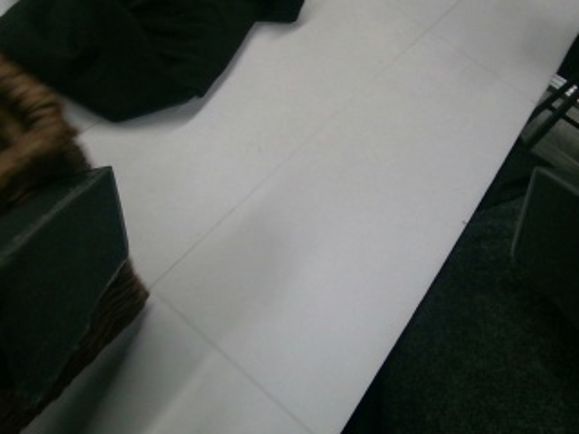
Find the distance between the surface at (567,283) and the camera. Answer in centimetres. Format: JSON -> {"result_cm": 7.4}
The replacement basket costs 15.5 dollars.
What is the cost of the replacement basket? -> The replacement basket costs 15.5 dollars.
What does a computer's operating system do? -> It manages the computer's hardware and lets other programs run.
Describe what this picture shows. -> A white surface with thin seam lines has a dark cloth and a brown woven item on it, with a dark floor visible to the right.
Estimate the distance from the camera to the black cloth at (118,46). Answer in centimetres. Format: JSON -> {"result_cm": 20.8}
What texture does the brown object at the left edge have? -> Woven, like wicker
So how far is the surface at (567,283) from the black cloth at (118,46), in centimetres? Format: JSON -> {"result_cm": 22.2}
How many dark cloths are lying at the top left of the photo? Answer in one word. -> One
